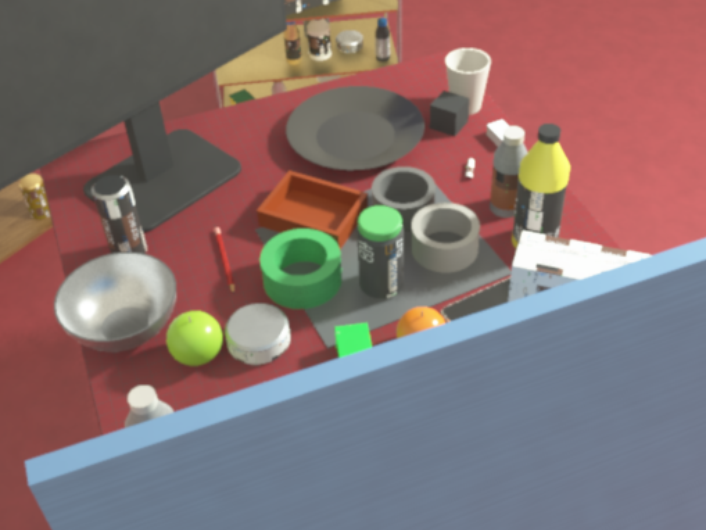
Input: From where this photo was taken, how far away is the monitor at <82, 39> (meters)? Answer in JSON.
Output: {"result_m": 1.3}
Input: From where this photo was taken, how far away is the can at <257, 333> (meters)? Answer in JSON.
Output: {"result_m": 1.2}
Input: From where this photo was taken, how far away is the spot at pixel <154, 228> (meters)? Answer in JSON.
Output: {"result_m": 1.4}
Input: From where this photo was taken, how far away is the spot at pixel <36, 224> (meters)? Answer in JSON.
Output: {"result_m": 2.7}
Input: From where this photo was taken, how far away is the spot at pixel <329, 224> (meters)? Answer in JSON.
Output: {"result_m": 1.4}
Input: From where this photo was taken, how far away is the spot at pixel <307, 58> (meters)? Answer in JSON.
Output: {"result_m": 2.9}
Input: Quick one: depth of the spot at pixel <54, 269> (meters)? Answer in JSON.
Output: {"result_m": 2.6}
